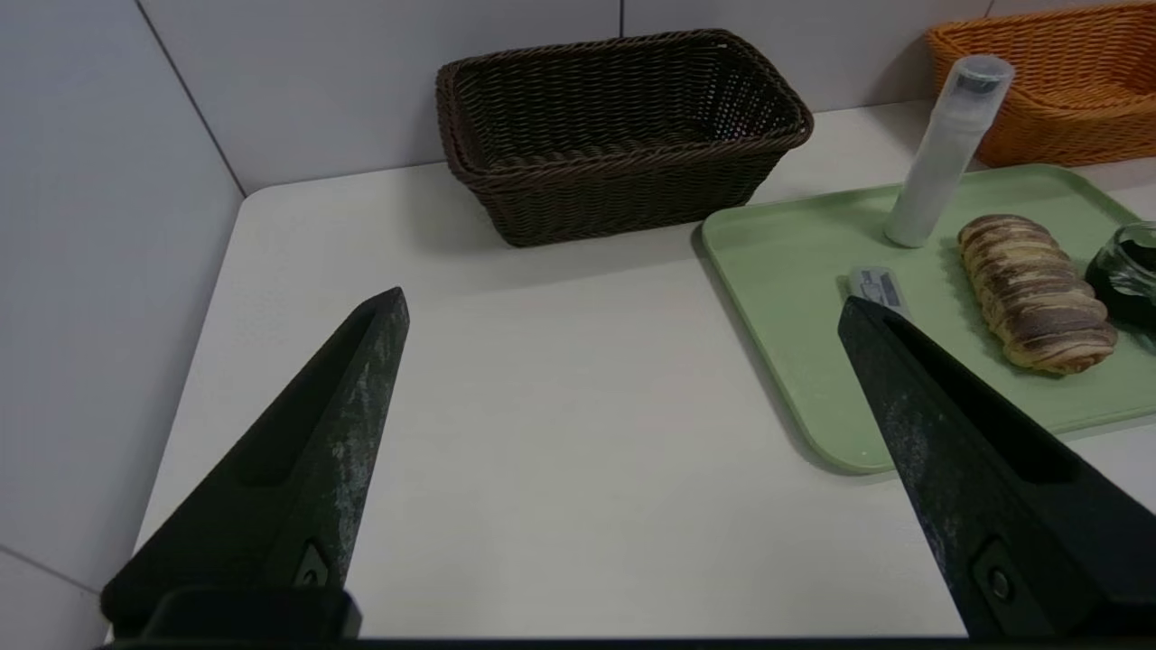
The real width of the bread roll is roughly 72 millimeters.
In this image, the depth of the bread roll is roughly 396 millimeters.
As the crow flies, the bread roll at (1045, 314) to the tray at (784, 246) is 189 millimeters.
